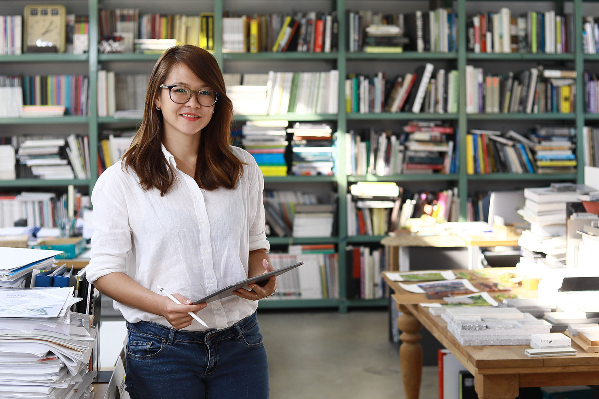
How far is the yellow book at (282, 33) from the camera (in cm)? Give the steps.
Endpoints: (289, 16), (273, 51)
Physical size ≈ 28.7 cm
Size in the image = √((289 - 273)² + (51 - 16)²) = 38 px
Focal length ≈ 570 px
Depth = focal length · physical size / size in the image = 570 · 28.7 / 38 = 430.5 cm
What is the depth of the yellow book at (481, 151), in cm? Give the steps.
Endpoints: (479, 134), (482, 173)
Physical size ≈ 30.0 cm
Size in the image = √((482 - 479)² + (173 - 134)²) = 39 px
Depth = focal length · physical size / size in the image = 570 · 30.0 / 39 = 438.5 cm
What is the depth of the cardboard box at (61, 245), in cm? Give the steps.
Endpoints: (30, 247), (85, 243)
Physical size ≈ 28.9 cm
Size in the image = √((85 - 30)² + (247 - 243)²) = 55 px
Depth = focal length · physical size / size in the image = 570 · 28.9 / 55 = 299.5 cm
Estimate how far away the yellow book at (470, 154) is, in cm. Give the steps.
Endpoints: (469, 133), (470, 174)
Physical size ≈ 31.3 cm
Size in the image = √((470 - 469)² + (174 - 133)²) = 41 px
Depth = focal length · physical size / size in the image = 570 · 31.3 / 41 = 435.1 cm
